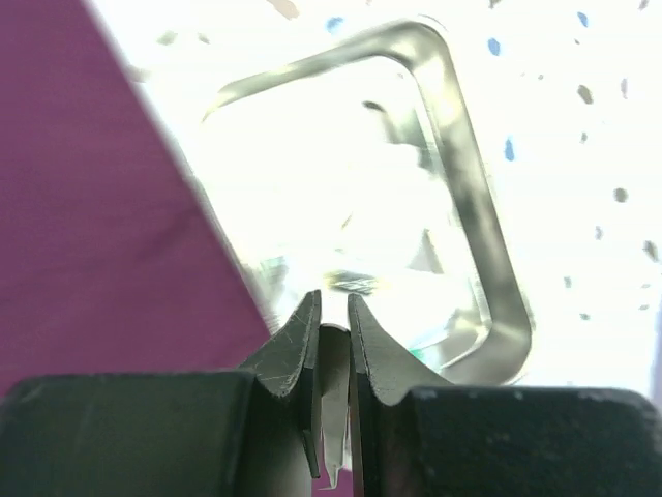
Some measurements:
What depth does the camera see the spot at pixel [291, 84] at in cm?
About 24.0 cm.
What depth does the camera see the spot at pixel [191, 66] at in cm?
About 22.8 cm.
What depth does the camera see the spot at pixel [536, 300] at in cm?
About 32.6 cm.
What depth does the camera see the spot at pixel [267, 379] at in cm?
About 7.4 cm.
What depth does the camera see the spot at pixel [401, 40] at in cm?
About 24.4 cm.
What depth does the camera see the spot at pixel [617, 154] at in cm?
About 33.7 cm.
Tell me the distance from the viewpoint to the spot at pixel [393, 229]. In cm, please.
About 26.2 cm.
